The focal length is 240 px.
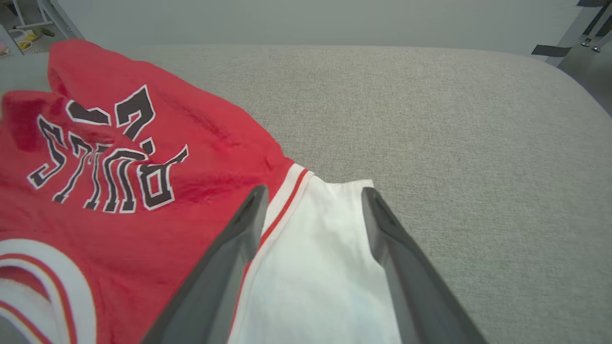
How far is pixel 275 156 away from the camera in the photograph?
19.0 cm

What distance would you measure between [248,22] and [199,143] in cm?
45.9

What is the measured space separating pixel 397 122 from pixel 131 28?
2.454ft

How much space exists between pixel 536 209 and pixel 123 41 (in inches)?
36.21

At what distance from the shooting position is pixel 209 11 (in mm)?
522

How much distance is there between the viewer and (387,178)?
7.26 inches

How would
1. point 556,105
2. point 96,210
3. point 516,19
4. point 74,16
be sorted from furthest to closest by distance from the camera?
point 74,16
point 516,19
point 556,105
point 96,210

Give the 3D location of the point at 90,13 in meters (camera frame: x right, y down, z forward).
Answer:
(-0.576, -0.422, 0.585)

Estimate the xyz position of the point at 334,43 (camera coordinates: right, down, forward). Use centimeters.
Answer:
(6.4, -28.5, 51.8)

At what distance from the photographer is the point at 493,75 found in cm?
27.4

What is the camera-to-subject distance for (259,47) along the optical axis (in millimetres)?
352

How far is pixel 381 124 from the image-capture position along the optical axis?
0.220 metres

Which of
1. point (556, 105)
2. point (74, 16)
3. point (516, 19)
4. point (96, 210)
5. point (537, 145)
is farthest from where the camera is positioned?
point (74, 16)

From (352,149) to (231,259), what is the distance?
6.01 inches

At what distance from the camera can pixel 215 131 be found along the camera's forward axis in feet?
0.640

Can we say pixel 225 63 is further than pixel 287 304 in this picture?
Yes

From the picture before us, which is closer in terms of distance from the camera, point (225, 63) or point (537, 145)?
point (537, 145)

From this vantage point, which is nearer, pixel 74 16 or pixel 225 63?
pixel 225 63

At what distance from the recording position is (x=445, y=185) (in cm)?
18.0

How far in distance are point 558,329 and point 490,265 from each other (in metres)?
0.047

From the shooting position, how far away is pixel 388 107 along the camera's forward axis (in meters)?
0.235

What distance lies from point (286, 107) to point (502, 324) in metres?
0.231

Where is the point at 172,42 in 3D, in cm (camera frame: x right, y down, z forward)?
(-35.2, -34.2, 60.5)
